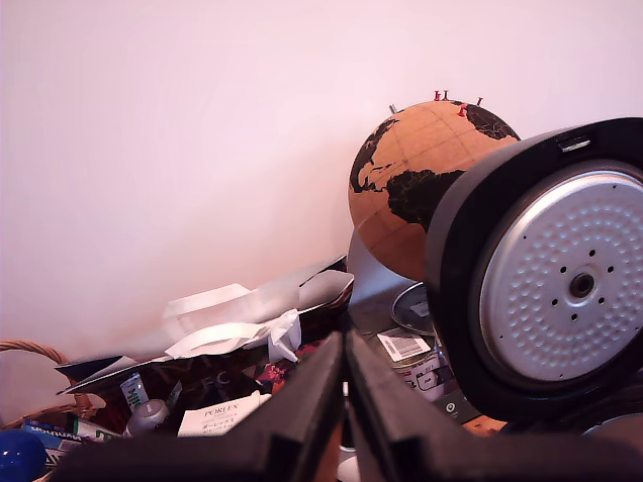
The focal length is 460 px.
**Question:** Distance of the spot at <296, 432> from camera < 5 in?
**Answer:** Yes.

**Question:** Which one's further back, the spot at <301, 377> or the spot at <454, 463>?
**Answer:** Of the spot at <301, 377> and the spot at <454, 463>, the more distant from the viewpoint is the spot at <301, 377>.

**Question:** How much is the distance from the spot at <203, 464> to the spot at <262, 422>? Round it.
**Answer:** The Euclidean distance from the spot at <203, 464> to the spot at <262, 422> measures 1 in.

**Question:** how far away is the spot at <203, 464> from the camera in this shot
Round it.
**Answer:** Looking through the camera, the spot at <203, 464> is about 2 in away.

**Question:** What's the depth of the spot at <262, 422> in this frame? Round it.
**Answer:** In camera coordinates, the spot at <262, 422> has a depth of 3 in.

